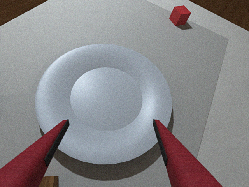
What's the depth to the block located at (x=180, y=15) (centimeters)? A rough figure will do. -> 31 centimeters
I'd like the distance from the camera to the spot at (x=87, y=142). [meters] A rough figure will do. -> 0.17 meters
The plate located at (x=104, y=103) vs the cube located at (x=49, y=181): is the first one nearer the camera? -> nope
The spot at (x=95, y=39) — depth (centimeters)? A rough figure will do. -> 27 centimeters
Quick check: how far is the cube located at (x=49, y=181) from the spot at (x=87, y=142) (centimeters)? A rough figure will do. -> 5 centimeters
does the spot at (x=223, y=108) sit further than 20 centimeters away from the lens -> yep
